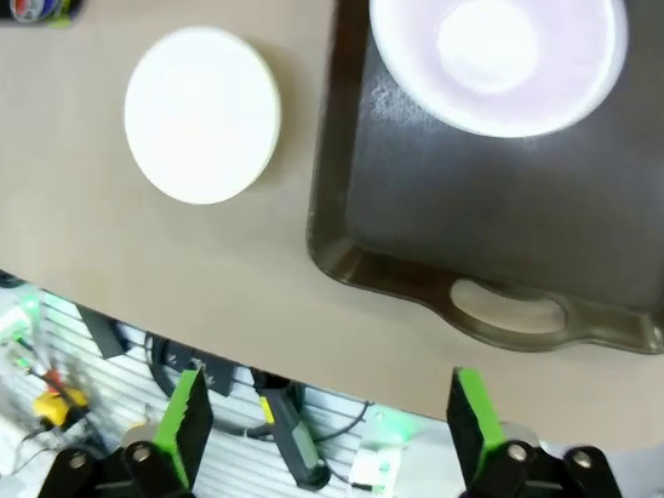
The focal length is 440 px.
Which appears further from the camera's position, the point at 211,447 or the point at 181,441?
the point at 211,447

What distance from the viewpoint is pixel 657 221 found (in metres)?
0.245

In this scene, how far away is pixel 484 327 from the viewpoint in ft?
0.899

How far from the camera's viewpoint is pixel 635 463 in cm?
124.2

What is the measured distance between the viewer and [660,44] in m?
0.206

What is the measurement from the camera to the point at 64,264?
0.403m

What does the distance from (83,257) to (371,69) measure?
32.6 centimetres

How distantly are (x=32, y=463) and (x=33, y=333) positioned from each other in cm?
35.3

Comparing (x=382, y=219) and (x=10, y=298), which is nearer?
(x=382, y=219)

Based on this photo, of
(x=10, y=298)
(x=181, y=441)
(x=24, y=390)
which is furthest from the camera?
(x=24, y=390)

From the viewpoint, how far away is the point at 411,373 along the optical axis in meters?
0.334

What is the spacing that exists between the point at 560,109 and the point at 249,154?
6.96 inches

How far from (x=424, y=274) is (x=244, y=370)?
343 millimetres

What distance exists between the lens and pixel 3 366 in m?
0.625

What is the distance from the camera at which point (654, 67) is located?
0.697 ft

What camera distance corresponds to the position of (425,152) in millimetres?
276

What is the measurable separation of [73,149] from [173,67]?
175 millimetres

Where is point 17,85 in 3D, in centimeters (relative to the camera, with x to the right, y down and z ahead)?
(-32.6, -17.3, 35.1)

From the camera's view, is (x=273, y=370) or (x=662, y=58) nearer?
(x=662, y=58)

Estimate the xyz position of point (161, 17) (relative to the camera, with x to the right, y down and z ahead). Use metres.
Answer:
(-0.131, -0.182, 0.292)

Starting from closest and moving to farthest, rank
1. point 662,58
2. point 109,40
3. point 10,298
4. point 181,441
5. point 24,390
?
point 181,441 → point 662,58 → point 109,40 → point 10,298 → point 24,390

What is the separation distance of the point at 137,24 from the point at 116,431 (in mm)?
713

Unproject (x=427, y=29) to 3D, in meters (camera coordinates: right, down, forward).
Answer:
(0.038, -0.086, 0.155)
